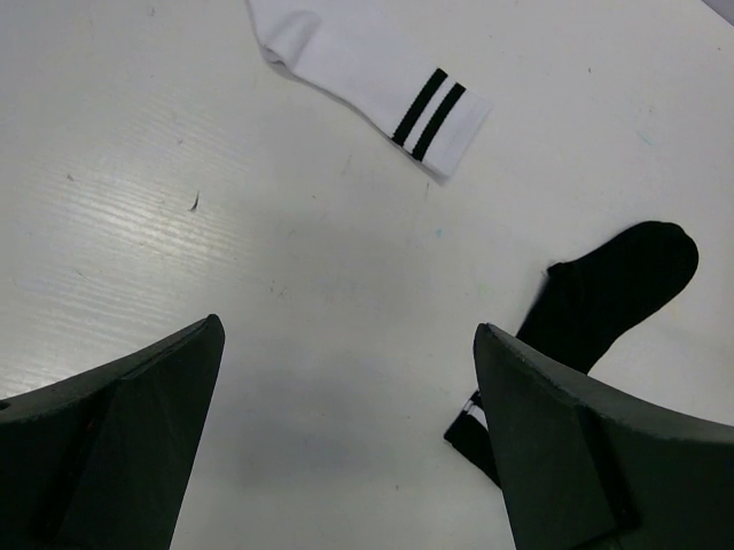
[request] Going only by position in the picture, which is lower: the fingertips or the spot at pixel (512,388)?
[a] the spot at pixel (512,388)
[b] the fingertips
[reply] [a] the spot at pixel (512,388)
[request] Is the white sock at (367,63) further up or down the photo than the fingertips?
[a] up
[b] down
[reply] [a] up
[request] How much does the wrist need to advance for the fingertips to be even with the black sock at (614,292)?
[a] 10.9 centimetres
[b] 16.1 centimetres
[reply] [b] 16.1 centimetres
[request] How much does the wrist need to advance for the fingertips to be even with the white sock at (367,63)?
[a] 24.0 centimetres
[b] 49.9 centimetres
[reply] [a] 24.0 centimetres
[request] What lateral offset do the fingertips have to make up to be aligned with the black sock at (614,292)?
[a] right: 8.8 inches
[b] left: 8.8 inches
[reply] [a] right: 8.8 inches
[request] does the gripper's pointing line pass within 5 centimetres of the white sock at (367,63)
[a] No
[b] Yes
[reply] [b] Yes
